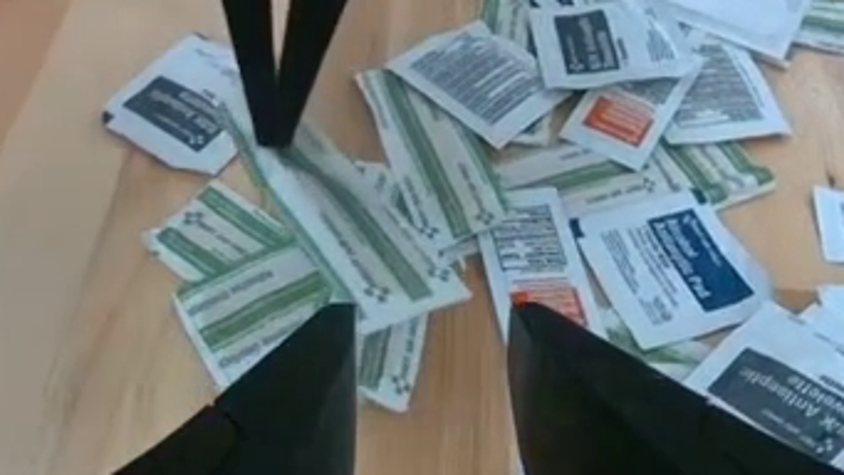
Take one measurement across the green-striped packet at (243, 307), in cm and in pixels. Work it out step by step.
Physical size ≈ 4.4 cm
Opposite edges: (193, 345), (308, 259)
Size in the image = √((308 - 193)² + (345 - 259)²) = 144 px
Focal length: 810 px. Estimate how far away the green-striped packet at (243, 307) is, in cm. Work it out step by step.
Depth = focal length · physical size / size in the image = 810 · 4.4 / 144 = 24.8 cm
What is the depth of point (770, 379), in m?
0.220
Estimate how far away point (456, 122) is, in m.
0.293
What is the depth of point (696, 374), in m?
0.228
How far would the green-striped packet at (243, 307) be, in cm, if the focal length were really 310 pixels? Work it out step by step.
Depth = focal length · physical size / size in the image = 310 · 4.4 / 144 = 9.5 cm
